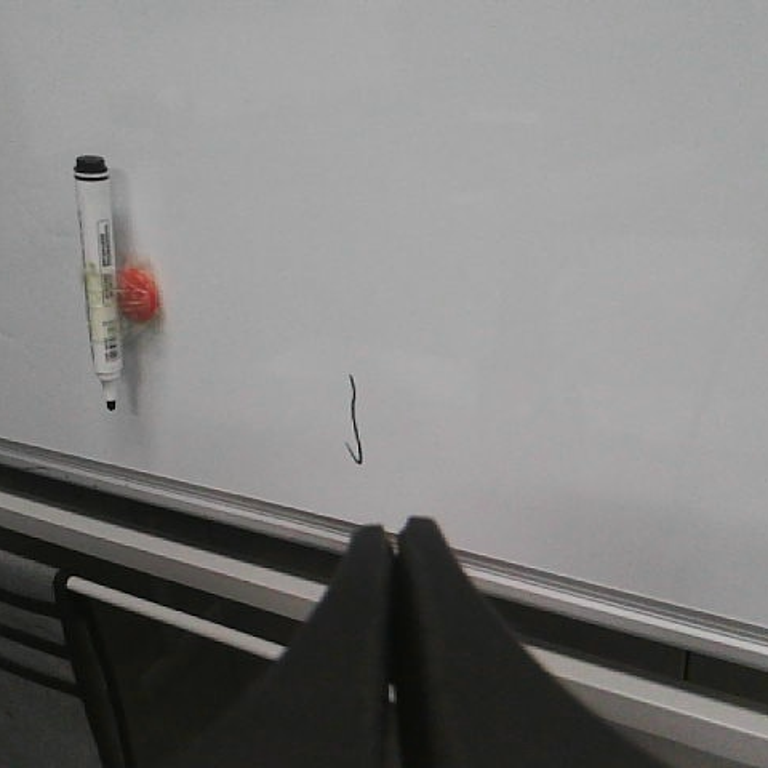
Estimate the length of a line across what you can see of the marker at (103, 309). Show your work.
Physical size ~ 13.3 cm
Opposite edges: (89, 155), (112, 408)
Size in pixels = sqrt((112 - 89)**2 + (408 - 155)**2) = 254 px
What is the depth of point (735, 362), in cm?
29.0
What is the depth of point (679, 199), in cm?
27.7
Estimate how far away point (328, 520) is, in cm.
41.0
